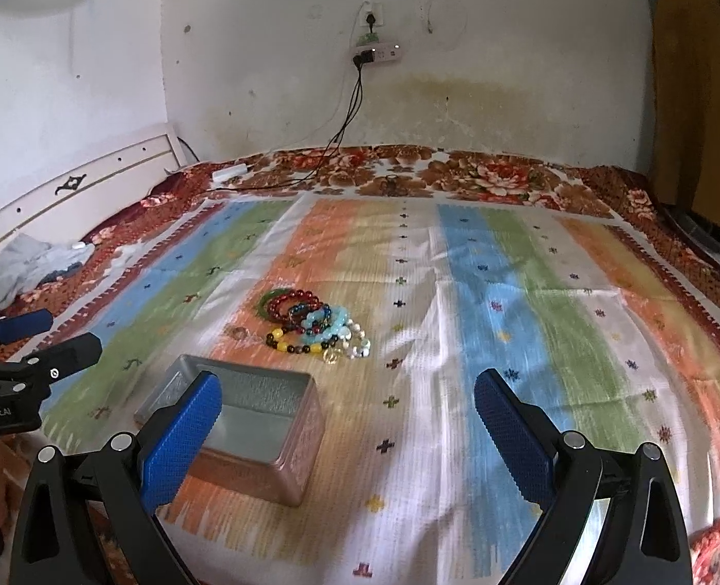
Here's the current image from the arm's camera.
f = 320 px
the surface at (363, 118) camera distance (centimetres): 105.2
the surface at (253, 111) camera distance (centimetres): 109.5
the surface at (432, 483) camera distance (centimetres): 22.4
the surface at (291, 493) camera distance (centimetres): 19.7
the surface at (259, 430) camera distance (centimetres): 27.2
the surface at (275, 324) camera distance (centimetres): 42.5
